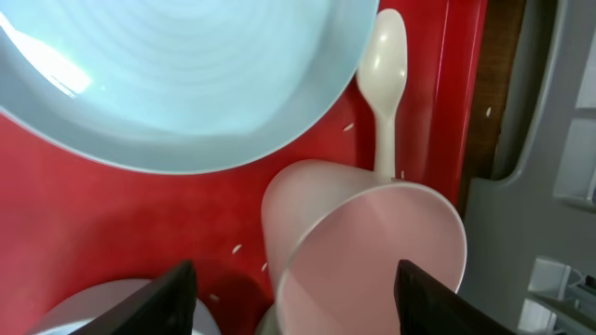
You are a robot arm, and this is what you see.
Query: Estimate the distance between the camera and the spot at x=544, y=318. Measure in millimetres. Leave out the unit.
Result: 186
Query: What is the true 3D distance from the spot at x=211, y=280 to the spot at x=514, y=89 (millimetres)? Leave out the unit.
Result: 235
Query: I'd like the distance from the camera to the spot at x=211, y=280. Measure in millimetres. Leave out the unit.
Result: 179
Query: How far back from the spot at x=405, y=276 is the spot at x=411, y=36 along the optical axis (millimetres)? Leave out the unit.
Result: 91
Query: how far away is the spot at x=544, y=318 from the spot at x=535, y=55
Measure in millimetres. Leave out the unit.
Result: 165
